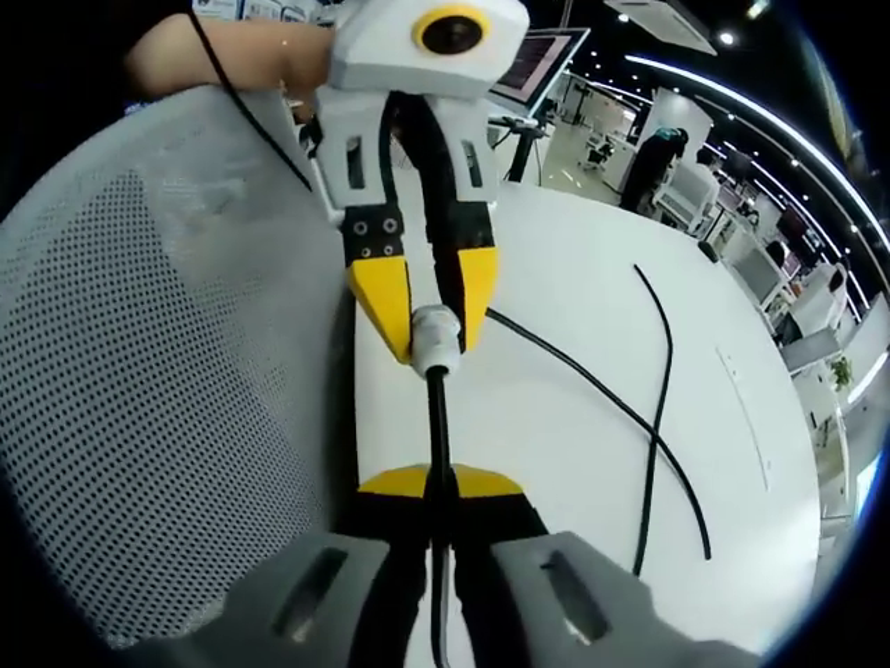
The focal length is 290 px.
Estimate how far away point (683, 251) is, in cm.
59.7
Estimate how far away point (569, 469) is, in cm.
20.7
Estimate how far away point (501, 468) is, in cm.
20.2
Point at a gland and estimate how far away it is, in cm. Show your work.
Pixel: (433, 340)
Endpoints: (410, 342), (458, 342)
Apparent span = 458 - 410 = 48 px
Physical span ≈ 1.9 cm
Depth = focal length * physical span / apparent span = 290 * 1.9 / 48 = 11.5 cm
